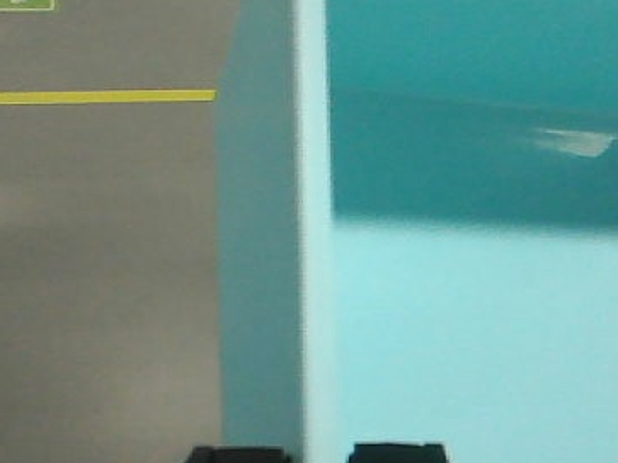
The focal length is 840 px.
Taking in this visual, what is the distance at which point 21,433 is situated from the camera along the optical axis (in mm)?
1402

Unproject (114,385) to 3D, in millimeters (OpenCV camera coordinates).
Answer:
(-348, 277, 1498)

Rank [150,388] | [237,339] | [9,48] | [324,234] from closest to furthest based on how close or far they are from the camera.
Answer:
[324,234], [237,339], [150,388], [9,48]

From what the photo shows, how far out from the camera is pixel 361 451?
0.344ft

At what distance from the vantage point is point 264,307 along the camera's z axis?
0.163 m

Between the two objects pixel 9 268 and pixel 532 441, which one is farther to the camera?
pixel 9 268

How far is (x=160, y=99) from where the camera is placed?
220.0cm

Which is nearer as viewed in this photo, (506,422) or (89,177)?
(506,422)

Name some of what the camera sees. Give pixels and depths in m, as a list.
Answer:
- blue bin (595, 400): 0.234 m

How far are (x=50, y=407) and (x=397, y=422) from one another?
1322 millimetres

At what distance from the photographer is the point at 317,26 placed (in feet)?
0.446

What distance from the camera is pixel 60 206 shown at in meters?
1.868

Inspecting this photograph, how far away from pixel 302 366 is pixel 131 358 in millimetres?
1486

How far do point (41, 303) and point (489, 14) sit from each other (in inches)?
59.47

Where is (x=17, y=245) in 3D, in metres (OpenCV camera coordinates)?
(-0.607, 0.031, 1.754)

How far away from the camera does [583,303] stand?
238 mm

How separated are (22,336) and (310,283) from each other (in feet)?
5.093

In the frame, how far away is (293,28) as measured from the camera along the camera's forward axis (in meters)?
0.138
